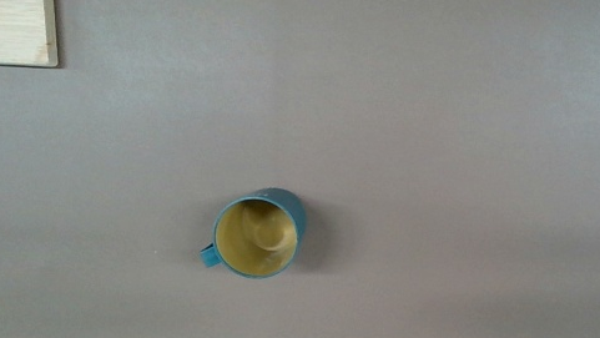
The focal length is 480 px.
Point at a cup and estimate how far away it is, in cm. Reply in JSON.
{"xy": [260, 228], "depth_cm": 56.0}
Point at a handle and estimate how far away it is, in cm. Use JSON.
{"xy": [210, 257], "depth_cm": 52.8}
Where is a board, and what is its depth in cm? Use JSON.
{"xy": [10, 26], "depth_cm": 51.1}
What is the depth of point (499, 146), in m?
0.543
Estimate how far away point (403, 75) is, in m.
0.527
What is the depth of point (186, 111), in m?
0.536
